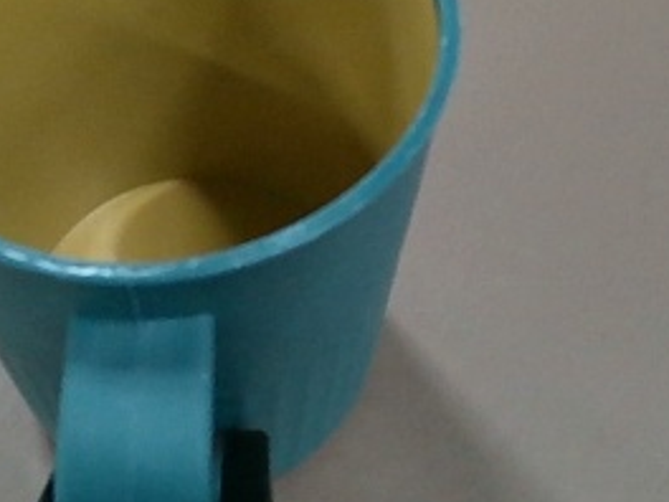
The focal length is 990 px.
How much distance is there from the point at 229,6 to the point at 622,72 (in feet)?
0.425

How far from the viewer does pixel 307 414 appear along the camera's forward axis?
6.46 inches

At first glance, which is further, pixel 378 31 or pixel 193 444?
pixel 378 31

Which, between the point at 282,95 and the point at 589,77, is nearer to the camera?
the point at 282,95

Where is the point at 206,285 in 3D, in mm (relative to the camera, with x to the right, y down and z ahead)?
(-15, 4, 112)

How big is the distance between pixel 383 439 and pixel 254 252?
0.103m

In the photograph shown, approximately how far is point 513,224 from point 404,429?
0.187 ft

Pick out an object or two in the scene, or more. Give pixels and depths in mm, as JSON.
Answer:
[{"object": "cup", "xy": [155, 120], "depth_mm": 191}]

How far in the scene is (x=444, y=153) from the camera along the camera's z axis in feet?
0.801

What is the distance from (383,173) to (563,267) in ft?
0.387

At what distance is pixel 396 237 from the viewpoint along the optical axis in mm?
139

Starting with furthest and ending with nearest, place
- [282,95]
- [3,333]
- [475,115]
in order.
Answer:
[475,115] > [282,95] > [3,333]

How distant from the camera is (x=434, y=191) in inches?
9.38

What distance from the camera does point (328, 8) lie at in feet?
0.525

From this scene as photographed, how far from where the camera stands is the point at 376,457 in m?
0.205

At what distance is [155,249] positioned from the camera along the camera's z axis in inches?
8.11

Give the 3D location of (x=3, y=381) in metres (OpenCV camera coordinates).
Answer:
(-0.072, 0.028, 0.210)

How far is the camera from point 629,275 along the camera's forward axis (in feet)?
0.747
